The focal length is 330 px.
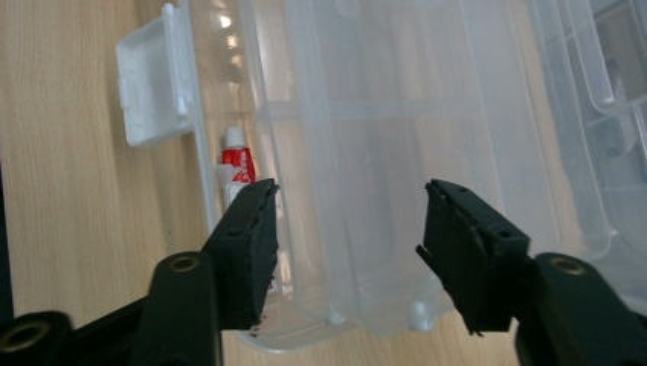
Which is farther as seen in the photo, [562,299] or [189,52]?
[189,52]

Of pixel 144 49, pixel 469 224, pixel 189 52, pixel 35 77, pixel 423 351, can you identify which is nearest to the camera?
pixel 469 224

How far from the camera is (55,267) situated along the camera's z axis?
0.211 m

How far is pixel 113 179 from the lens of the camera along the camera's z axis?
0.767 ft

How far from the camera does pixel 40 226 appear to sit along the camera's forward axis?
0.693 ft

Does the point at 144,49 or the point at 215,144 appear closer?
the point at 144,49

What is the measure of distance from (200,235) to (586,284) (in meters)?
0.241

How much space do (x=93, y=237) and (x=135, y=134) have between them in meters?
0.085

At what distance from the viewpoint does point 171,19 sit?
175 mm

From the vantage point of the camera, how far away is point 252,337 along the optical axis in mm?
171

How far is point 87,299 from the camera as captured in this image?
21.5cm

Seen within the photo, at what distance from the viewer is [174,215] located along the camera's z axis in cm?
24.8

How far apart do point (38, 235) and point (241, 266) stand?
0.702 ft

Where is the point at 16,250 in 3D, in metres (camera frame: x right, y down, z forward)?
(-0.190, 0.042, 0.204)

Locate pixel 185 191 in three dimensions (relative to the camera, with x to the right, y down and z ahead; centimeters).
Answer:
(-10.6, 0.7, 25.5)

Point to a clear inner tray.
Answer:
(382, 153)

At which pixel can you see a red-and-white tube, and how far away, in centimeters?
[237, 163], 24.9 centimeters

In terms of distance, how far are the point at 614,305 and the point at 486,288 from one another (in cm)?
2.1

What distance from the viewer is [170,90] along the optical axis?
184 millimetres
